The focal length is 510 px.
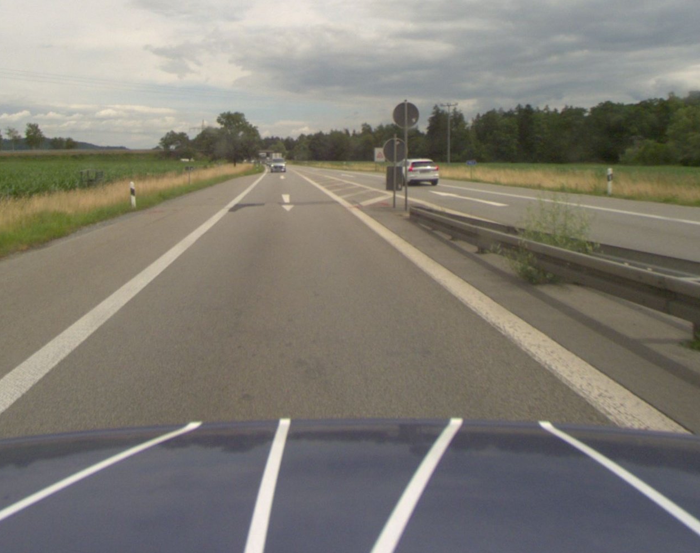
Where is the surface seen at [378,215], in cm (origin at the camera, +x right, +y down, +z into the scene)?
(76, -179, 1480)

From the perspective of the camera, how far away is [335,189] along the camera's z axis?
27.0m

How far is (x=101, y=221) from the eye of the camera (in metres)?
13.3

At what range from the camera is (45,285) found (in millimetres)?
6880

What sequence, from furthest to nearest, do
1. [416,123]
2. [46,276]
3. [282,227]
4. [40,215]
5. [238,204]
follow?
[238,204] > [40,215] > [416,123] > [282,227] > [46,276]

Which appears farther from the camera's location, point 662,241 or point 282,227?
point 282,227

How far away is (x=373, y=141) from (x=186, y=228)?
49.1 m

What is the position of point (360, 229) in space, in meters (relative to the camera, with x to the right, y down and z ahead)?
(0.18, -1.11, 11.96)

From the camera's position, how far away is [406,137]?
14.2m

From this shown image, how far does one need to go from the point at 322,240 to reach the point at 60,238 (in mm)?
5712

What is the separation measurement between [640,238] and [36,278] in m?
10.8

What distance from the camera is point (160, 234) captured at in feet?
37.6

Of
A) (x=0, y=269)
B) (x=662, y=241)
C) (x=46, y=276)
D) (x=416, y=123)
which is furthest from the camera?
(x=416, y=123)

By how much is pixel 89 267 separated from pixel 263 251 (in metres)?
3.00

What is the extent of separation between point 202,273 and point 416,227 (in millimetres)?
5930

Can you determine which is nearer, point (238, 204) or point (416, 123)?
point (416, 123)

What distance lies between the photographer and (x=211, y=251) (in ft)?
30.4

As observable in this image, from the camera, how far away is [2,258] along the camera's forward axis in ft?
27.1

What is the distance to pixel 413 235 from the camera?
1104 centimetres

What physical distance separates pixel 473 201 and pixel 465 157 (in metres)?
16.2

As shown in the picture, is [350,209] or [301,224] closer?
[301,224]

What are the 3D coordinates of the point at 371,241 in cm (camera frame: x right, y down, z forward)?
(37, -72, 1036)

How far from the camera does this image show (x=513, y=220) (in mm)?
13308
